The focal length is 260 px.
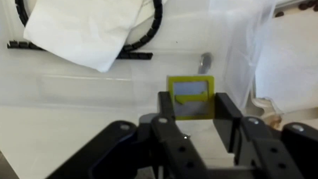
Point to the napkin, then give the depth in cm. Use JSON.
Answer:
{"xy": [83, 16], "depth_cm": 32.9}

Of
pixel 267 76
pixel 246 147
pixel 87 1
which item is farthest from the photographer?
pixel 267 76

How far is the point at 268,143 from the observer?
0.105m

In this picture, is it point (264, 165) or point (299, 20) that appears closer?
point (264, 165)

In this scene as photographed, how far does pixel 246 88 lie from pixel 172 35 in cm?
13.0

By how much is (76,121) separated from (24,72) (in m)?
0.117

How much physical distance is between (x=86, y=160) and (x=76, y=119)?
1.178 ft

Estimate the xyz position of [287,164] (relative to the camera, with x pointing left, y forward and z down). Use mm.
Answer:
(-44, 92, 26)

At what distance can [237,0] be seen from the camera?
33.2cm

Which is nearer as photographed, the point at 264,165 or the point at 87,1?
the point at 264,165

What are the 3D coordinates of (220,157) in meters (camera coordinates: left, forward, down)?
(-0.113, 0.490, 0.126)

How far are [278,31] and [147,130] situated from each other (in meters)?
0.294

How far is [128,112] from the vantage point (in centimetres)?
42.7

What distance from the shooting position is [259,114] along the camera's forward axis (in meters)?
0.399

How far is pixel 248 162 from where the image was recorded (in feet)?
0.365

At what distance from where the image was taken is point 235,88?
0.991 ft

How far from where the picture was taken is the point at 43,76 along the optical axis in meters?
0.384

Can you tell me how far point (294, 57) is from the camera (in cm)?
36.1
